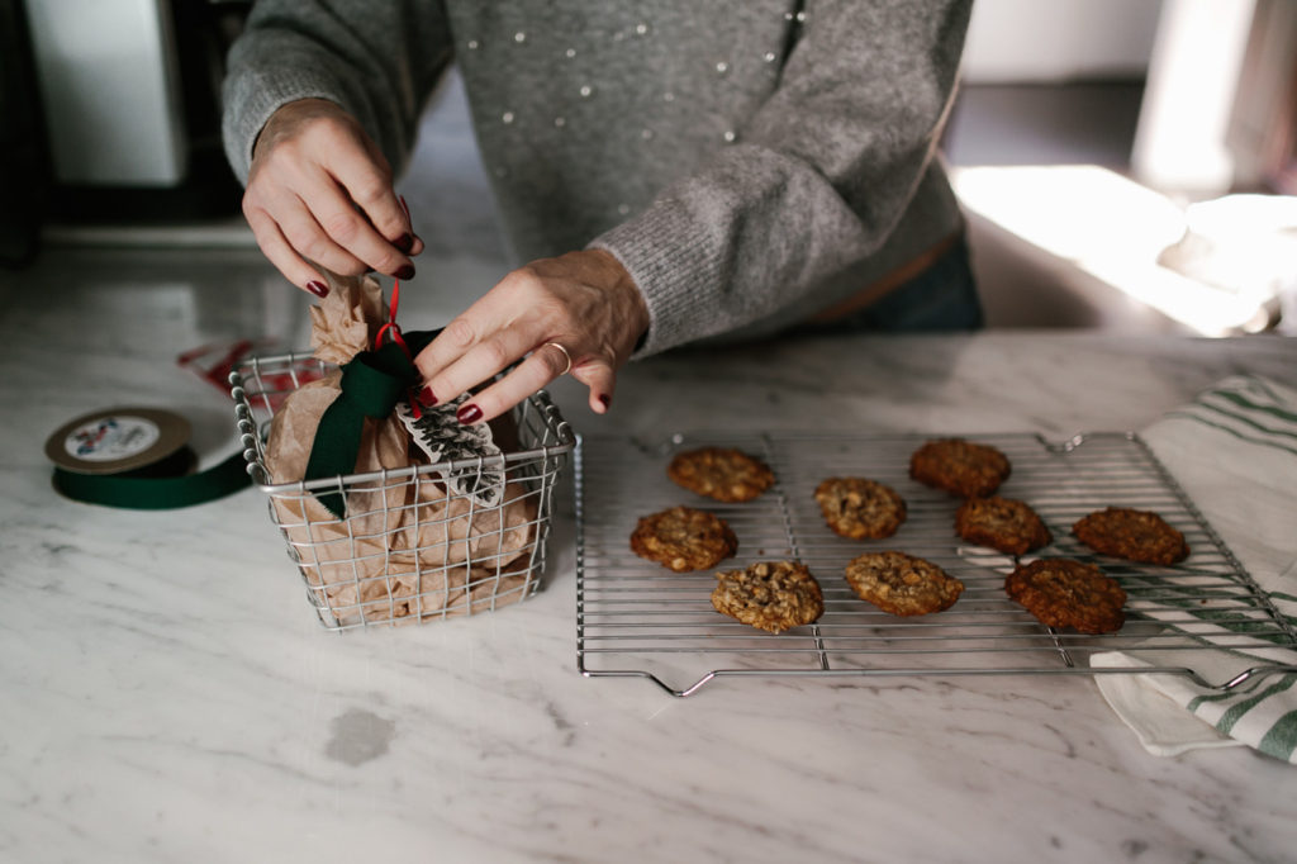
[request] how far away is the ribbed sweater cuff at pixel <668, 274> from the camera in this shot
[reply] 103.3cm
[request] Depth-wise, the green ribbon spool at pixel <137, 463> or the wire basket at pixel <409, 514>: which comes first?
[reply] the wire basket
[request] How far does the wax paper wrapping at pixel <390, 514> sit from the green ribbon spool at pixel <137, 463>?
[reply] 26.7cm
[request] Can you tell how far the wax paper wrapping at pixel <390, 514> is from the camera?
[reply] 95.0cm
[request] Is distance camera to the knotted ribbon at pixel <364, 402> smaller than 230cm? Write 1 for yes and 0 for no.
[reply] 1
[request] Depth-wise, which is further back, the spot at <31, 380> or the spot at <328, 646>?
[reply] the spot at <31, 380>
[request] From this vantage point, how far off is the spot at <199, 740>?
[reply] 90.8cm
